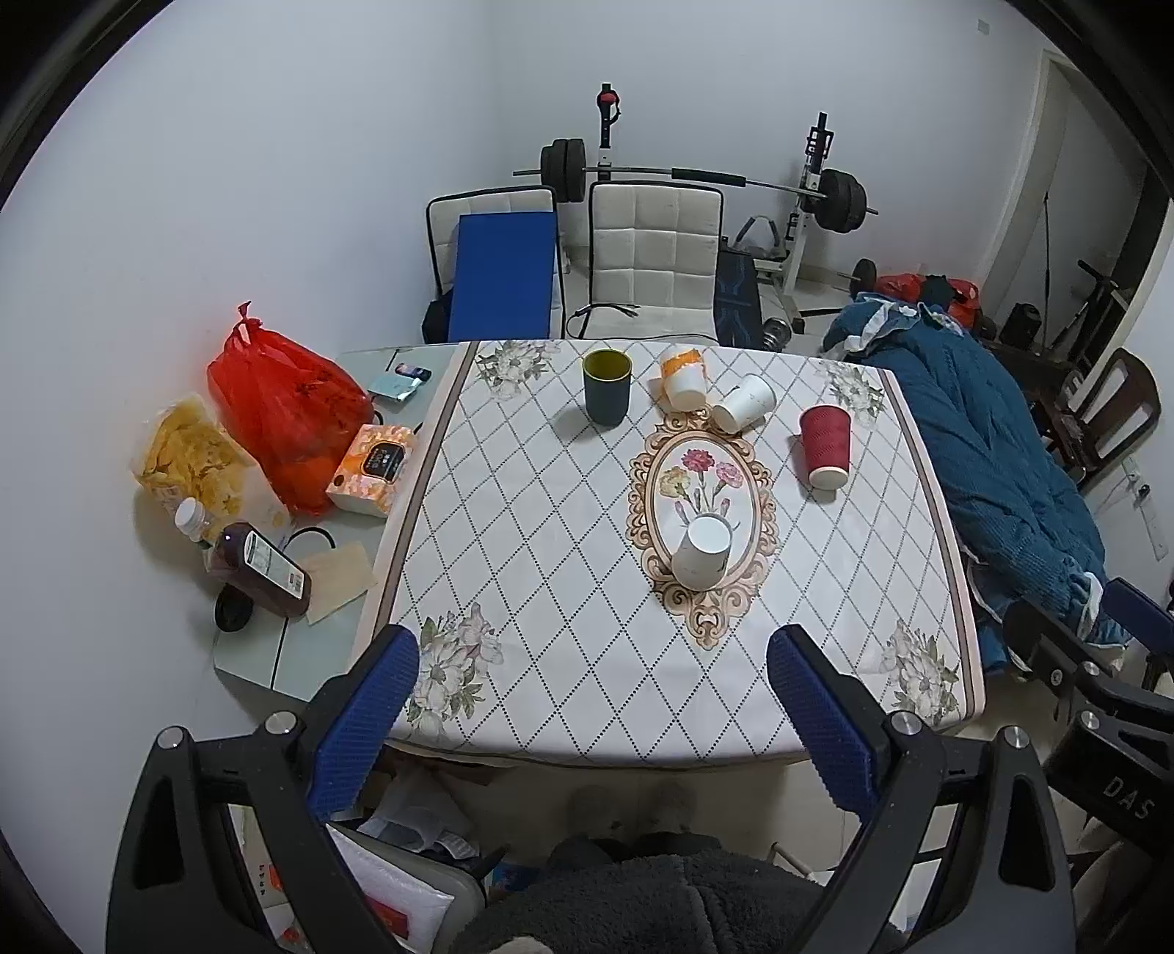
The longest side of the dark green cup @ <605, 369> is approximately 11.3 cm.
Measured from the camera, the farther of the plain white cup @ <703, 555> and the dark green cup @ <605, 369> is the dark green cup.
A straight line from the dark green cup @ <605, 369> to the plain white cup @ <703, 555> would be 32.0 cm long.
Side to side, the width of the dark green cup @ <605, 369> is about 6.3 cm.
